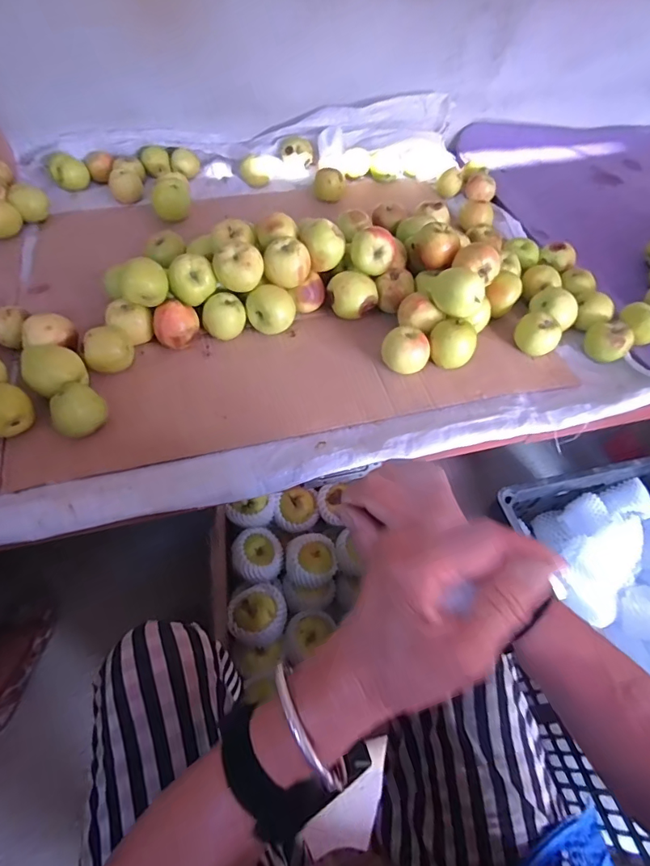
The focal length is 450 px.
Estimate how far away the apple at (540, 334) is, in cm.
66.3
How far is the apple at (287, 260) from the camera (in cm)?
62.8
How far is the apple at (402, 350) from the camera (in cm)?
61.0
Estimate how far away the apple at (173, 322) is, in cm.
61.4
